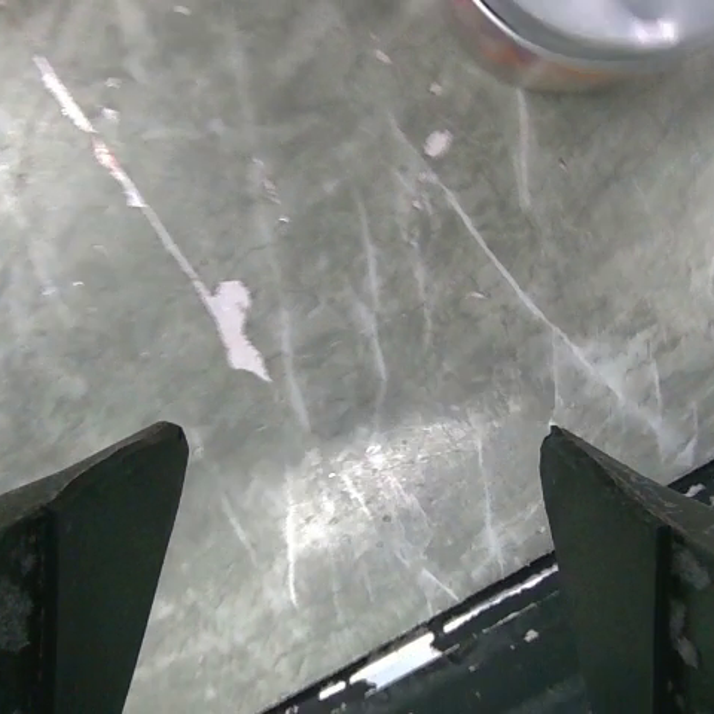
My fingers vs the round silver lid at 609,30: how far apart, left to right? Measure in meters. Right by 0.048 m.
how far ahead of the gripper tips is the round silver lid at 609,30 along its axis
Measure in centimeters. About 4.4 cm.
